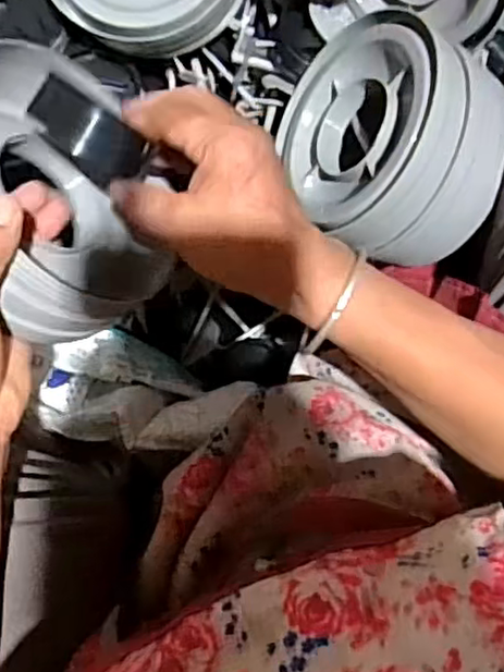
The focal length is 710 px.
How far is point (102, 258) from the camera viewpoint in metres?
0.44

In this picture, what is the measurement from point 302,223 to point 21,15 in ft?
1.30

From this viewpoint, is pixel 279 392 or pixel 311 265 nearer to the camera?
pixel 311 265

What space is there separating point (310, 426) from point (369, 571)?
154 millimetres

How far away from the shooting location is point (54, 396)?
1.856ft

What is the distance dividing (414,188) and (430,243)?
0.177 ft

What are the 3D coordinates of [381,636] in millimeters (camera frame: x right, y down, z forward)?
(46, 106, 249)

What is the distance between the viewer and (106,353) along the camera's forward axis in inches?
22.60

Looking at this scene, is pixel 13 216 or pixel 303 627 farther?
pixel 13 216

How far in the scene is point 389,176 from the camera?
0.45 metres

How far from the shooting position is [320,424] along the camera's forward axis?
0.41 metres

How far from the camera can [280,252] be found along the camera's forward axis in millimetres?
346

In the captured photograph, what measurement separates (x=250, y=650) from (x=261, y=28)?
505mm

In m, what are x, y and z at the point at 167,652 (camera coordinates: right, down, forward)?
(-0.032, 0.125, 0.286)

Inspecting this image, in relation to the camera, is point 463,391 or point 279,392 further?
point 279,392

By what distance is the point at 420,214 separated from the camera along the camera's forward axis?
0.46 meters

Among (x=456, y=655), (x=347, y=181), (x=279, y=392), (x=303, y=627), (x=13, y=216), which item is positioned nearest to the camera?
(x=456, y=655)

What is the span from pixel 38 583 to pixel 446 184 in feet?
1.12

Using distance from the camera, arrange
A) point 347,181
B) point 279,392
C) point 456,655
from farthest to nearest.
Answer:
point 347,181 > point 279,392 > point 456,655

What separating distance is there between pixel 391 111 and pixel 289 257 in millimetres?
179

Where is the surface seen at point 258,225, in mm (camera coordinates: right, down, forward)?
(4, -53, 344)

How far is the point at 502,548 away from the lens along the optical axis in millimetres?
256

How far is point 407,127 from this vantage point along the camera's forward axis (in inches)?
17.18
